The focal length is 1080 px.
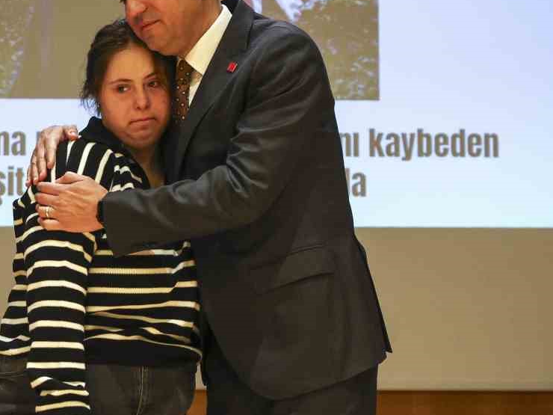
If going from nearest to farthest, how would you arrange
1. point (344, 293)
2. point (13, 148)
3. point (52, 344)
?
point (52, 344) < point (344, 293) < point (13, 148)

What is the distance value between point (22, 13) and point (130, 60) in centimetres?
203

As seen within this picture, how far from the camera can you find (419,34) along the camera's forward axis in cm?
391

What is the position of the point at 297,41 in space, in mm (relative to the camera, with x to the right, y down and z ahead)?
(39, -314, 2035)

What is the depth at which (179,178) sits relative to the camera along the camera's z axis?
2011mm

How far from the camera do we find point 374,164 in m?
3.85

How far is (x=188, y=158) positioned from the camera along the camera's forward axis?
78.7 inches

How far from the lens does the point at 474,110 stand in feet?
12.8

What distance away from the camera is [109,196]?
5.80 ft

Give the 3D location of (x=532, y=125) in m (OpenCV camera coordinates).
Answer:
(0.91, -0.30, 3.93)

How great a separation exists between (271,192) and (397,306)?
2.09 meters

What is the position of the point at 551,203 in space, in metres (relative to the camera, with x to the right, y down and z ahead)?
(0.97, -0.02, 3.93)

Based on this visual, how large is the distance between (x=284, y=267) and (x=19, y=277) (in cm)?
48

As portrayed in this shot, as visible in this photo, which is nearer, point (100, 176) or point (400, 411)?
point (100, 176)

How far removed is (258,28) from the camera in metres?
2.11

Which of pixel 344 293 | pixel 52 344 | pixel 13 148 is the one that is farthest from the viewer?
pixel 13 148

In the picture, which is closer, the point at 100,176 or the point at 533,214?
the point at 100,176

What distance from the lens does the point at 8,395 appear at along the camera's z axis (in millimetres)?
1752

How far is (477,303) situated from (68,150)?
2339mm

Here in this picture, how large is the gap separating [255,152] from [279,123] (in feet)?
0.25

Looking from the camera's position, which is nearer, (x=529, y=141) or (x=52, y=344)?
(x=52, y=344)

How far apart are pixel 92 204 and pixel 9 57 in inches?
86.5

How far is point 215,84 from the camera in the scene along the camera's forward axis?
6.58ft
